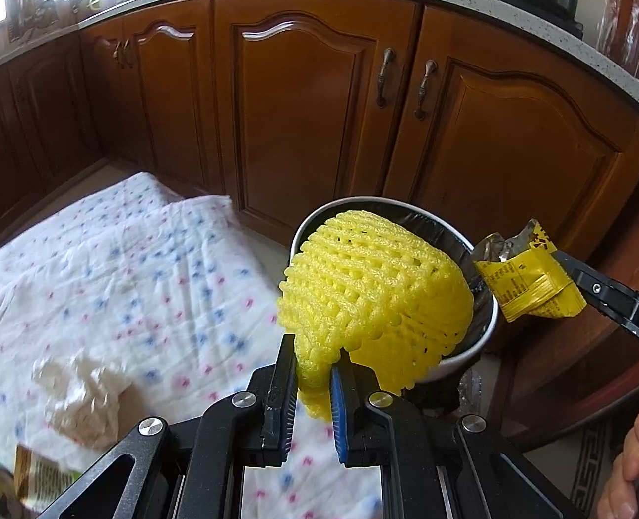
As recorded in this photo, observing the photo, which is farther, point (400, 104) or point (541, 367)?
point (541, 367)

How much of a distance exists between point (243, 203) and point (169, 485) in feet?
2.87

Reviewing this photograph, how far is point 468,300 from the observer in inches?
4.46

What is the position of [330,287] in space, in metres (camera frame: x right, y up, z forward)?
(0.004, -0.010, 0.104)

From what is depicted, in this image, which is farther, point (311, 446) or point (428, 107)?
point (428, 107)

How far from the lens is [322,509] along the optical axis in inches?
5.91

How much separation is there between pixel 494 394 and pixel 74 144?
1892 millimetres

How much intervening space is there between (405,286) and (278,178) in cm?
68.9

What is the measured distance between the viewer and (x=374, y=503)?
15.1cm

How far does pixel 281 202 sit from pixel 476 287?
59.5 cm

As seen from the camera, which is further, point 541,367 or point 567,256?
point 541,367

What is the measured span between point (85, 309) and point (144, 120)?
926mm

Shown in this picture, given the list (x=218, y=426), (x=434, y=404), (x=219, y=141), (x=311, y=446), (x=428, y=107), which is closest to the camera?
(x=218, y=426)

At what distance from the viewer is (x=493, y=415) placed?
0.62 meters

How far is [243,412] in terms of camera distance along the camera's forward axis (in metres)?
0.07

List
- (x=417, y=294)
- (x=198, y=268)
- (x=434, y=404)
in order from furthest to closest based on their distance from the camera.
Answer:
(x=198, y=268)
(x=434, y=404)
(x=417, y=294)

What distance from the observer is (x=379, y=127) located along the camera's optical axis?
20.38 inches

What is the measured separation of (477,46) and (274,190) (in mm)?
586

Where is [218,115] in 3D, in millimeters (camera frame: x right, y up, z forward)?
(-259, 374, 699)

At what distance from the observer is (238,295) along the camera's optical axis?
0.26 meters

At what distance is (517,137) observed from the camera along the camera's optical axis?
1.302 feet

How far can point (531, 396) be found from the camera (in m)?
0.53

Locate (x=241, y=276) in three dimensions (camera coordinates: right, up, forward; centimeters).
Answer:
(-7.0, -1.5, 26.9)
